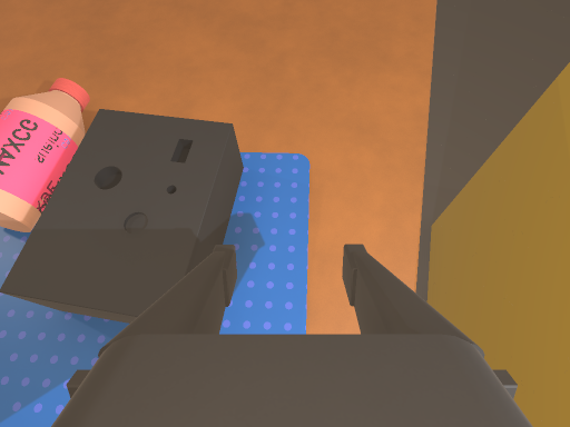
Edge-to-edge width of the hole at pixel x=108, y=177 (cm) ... 1.9
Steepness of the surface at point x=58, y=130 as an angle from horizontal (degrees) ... 63
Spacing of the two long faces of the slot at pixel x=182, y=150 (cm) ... 1.1
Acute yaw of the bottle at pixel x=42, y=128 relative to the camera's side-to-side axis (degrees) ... 77
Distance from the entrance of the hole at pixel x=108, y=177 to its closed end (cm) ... 1.0
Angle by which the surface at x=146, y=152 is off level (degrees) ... 0
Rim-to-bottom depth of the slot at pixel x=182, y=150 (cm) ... 1.1
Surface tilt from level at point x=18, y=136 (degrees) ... 26
